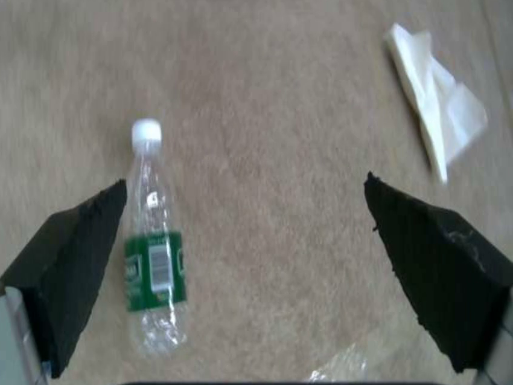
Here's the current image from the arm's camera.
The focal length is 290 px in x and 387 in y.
The breadth of the green label is about 6 centimetres.
The white cap sits 31 centimetres from the camera.
The camera sees the green label at a depth of 28 centimetres.
Seen from the camera, the white tissue lies at a depth of 60 centimetres.
Taking its longest dimension, the white cap measures about 3 centimetres.
